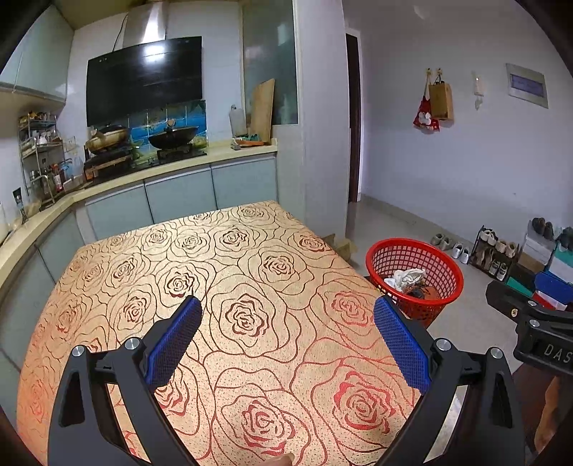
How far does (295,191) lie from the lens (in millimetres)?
1170

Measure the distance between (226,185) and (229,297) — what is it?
94.2 centimetres

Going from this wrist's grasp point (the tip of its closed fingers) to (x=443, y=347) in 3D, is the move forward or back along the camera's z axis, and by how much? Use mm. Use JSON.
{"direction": "back", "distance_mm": 71}

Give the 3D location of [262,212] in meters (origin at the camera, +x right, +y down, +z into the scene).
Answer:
(-0.065, -0.071, 0.598)

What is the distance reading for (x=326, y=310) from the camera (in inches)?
11.24

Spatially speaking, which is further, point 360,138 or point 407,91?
point 360,138

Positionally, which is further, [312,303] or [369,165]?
[369,165]

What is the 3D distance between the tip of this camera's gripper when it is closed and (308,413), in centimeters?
13.9

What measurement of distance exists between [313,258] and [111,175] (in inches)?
46.67

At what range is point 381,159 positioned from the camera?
6.998 feet

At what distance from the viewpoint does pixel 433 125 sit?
1.418 metres

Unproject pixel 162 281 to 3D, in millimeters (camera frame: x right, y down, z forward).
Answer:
(-222, 77, 344)

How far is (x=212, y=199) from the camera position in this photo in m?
1.133

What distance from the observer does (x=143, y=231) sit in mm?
522

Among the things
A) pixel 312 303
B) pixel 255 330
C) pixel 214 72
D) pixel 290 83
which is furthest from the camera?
pixel 214 72

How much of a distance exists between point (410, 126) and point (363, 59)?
97.3cm

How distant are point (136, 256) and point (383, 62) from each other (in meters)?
2.563

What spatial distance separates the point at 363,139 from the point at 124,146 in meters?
2.315

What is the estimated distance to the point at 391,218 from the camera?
2.088 metres

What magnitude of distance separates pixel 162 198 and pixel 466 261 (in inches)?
84.50

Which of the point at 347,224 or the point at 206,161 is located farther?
the point at 347,224

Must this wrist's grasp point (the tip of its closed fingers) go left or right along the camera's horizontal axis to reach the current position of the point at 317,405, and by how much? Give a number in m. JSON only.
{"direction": "right", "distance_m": 0.030}

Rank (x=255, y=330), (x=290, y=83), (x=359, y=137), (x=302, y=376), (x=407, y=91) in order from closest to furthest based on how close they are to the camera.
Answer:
(x=302, y=376) < (x=255, y=330) < (x=290, y=83) < (x=407, y=91) < (x=359, y=137)

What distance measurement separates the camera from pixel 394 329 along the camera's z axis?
84 millimetres

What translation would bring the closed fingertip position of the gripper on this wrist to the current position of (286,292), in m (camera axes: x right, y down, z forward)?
(0.000, 0.046, 0.192)

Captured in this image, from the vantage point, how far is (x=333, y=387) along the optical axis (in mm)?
186

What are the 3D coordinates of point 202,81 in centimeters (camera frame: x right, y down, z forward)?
(-58.1, -108.3, 116.3)
